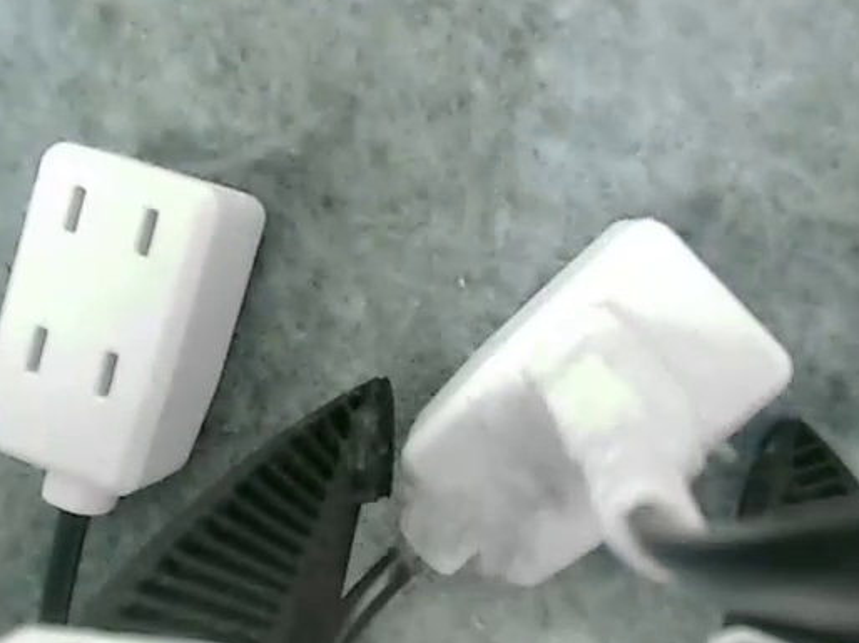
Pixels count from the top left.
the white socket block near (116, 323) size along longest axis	57 millimeters
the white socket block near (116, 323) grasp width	34 millimeters
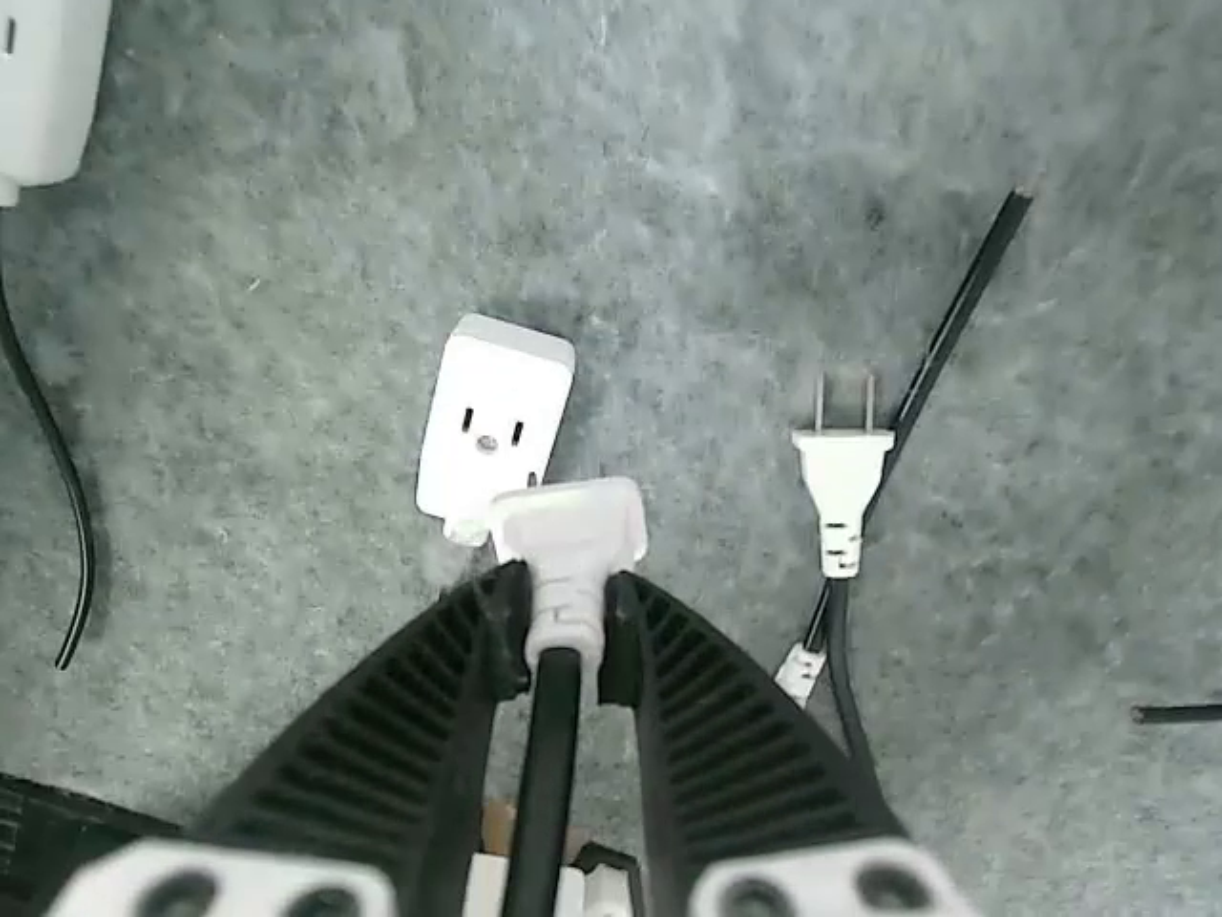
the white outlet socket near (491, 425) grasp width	30 millimeters
